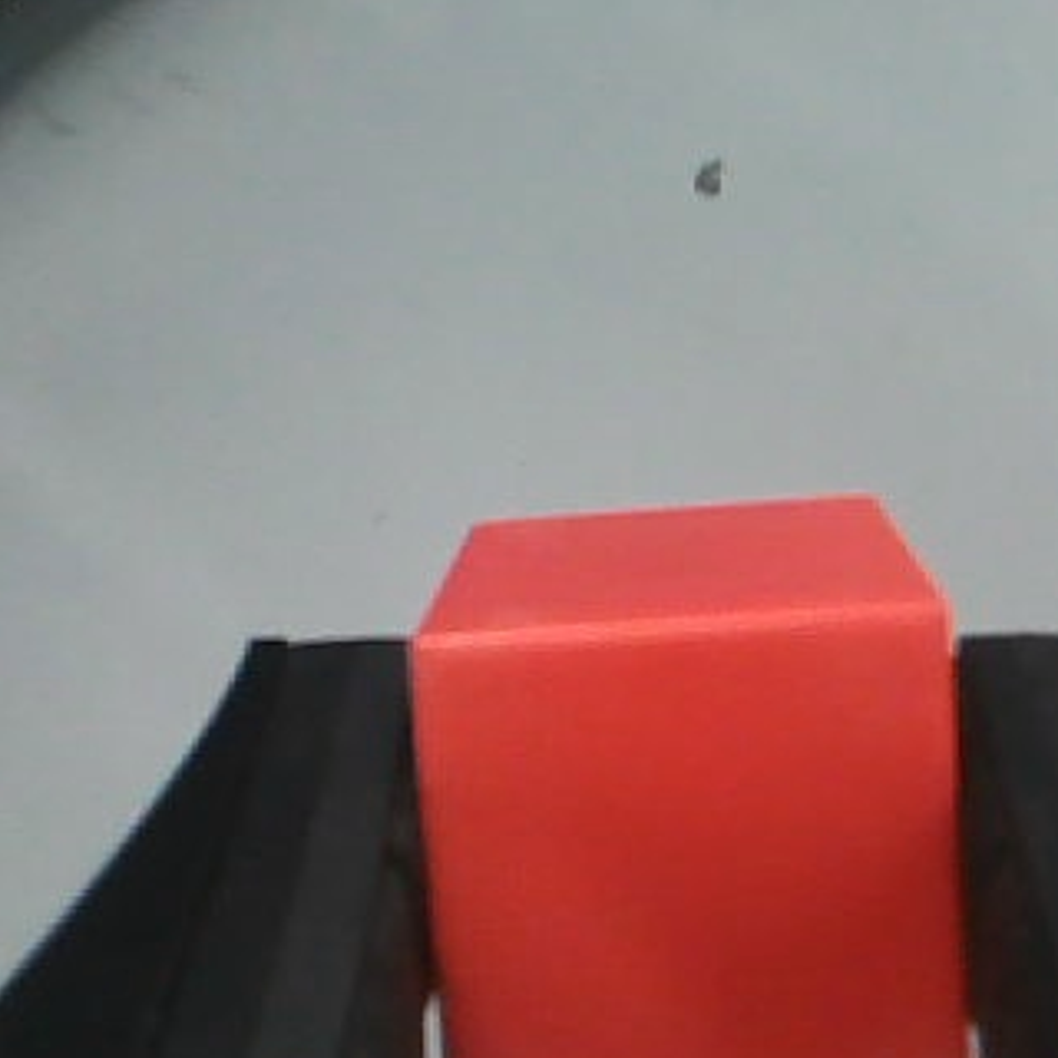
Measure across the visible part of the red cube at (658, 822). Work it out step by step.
Physical span ≈ 3.4 cm
Edges: (427, 839), (955, 801)
Span in pixels = sqrt((955 - 427)^2 + (839 - 801)^2) = 529 px
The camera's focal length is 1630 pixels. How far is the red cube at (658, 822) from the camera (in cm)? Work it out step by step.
Depth = focal length * physical span / span in pixels = 1630 * 3.4 / 529 = 10.5 cm
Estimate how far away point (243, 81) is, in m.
1.401
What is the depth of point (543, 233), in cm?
132.4
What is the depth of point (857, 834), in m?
0.106
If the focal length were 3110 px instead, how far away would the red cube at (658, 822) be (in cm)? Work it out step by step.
Depth = focal length * physical span / span in pixels = 3110 * 3.4 / 529 = 20.0 cm
